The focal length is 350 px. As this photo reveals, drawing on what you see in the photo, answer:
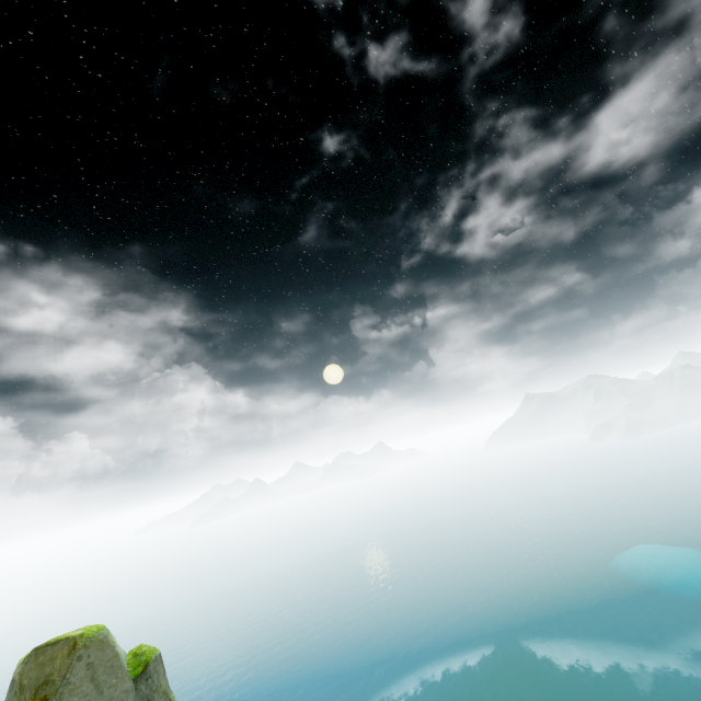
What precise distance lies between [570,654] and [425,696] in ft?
90.0

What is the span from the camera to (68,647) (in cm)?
928

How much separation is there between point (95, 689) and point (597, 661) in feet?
275

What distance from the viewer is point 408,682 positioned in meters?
65.2

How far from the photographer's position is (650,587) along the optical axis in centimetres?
6931

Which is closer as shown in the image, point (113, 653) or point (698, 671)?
point (113, 653)

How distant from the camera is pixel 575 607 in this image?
77.2 m

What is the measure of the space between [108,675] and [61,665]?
1.19 m

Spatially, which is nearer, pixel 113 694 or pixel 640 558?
pixel 113 694

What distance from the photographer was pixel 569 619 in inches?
2869

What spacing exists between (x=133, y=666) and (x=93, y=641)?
1685 mm

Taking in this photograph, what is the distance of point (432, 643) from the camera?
73.5 m

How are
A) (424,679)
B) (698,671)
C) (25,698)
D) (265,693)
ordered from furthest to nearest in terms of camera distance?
(265,693), (424,679), (698,671), (25,698)

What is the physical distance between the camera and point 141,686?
32.9 ft

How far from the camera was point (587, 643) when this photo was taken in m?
64.4

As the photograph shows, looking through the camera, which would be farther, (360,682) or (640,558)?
(640,558)

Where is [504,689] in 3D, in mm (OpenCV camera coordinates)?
(25644, 56490, 58406)

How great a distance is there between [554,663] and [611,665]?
30.6 ft

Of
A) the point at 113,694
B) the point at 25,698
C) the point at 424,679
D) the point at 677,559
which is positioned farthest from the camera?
the point at 677,559

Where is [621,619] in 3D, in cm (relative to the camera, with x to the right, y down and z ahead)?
(5409, 5366, 6994)

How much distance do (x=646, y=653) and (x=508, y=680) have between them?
2344 cm

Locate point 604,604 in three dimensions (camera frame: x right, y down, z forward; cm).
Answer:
(5485, 5485, 7581)

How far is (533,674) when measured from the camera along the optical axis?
60.4m
